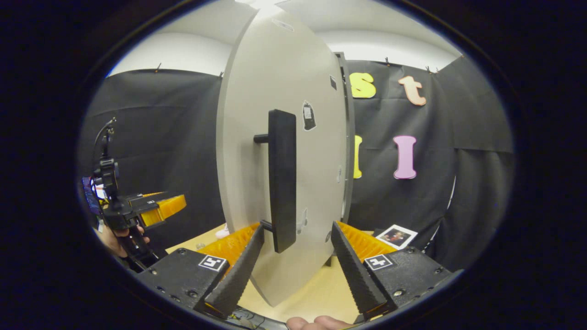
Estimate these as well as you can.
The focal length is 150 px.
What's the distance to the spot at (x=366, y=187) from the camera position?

59cm

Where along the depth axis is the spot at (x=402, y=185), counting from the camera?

52cm

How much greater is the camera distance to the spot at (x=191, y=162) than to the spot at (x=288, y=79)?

57cm

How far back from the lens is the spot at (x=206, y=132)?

73cm

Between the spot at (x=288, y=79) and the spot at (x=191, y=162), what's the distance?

85cm

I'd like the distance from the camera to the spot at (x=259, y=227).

13cm

